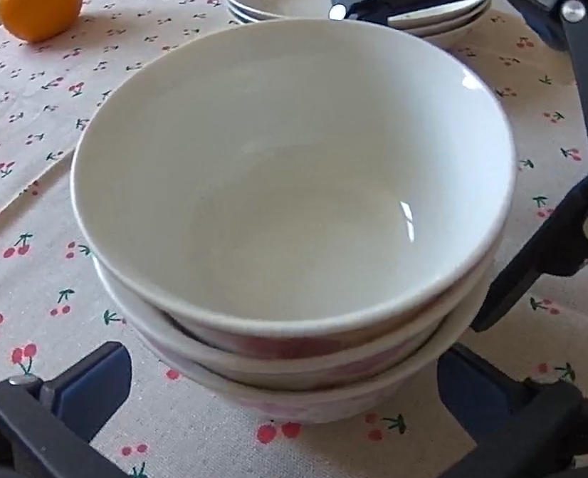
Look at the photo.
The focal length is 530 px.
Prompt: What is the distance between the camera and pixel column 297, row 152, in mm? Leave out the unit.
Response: 165

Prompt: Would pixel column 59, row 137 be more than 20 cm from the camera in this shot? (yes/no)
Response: yes

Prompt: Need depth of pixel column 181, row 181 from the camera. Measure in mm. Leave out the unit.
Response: 154

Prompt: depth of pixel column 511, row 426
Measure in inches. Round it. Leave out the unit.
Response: 3

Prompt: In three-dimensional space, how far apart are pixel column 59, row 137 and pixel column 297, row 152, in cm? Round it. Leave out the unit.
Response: 20

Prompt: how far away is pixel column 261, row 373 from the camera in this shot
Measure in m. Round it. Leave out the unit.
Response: 0.10

